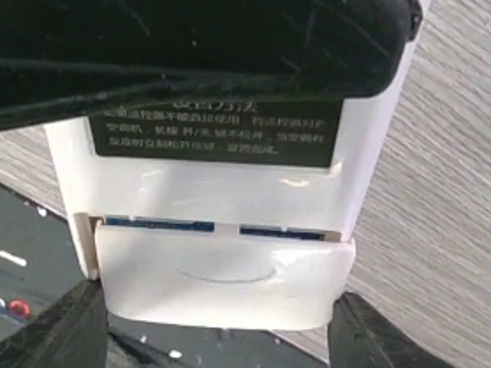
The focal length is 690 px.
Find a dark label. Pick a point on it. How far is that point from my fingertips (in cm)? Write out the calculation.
Where the fingertips would meet: pixel (218, 297), depth ≈ 14.9 cm
Dark label: pixel (289, 134), depth ≈ 10.7 cm
Ahead = object depth - fingertip depth = 10.7 - 14.9 = -4.2 cm
Right of the fingertips ≈ 1.2 cm
Down from the fingertips ≈ -3.0 cm
Distance = √(ahead² + right² + down²) = √((-4.2)² + 1.2² + (-3.0)²) = 5.3 cm
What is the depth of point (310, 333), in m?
0.320
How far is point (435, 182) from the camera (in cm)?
27.6
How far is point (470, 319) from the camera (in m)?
0.312
